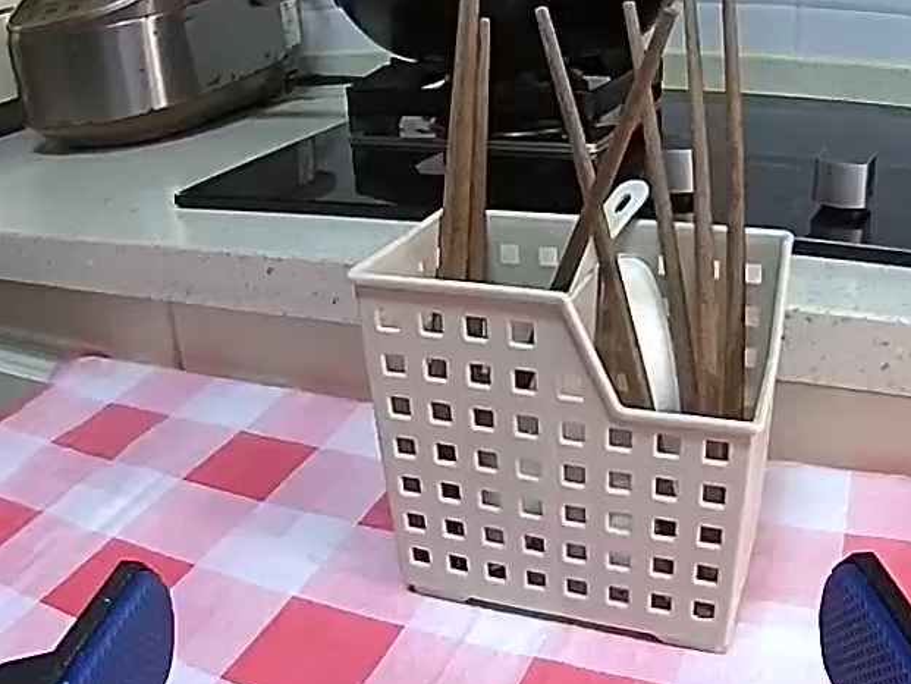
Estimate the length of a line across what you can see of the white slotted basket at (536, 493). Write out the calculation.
Real span ≈ 14.5 cm
Opposite edges: (372, 397), (768, 443)
Span in pixels = √((768 − 372)² + (443 − 397)²) = 399 px
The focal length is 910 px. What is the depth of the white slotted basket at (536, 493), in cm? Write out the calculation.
Depth = focal length × real span / span in pixels = 910 × 14.5 / 399 = 33.1 cm
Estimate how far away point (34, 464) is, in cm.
48.9
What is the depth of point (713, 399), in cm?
33.1
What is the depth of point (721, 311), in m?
0.339
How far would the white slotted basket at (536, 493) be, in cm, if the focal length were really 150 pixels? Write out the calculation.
Depth = focal length × real span / span in pixels = 150 × 14.5 / 399 = 5.5 cm
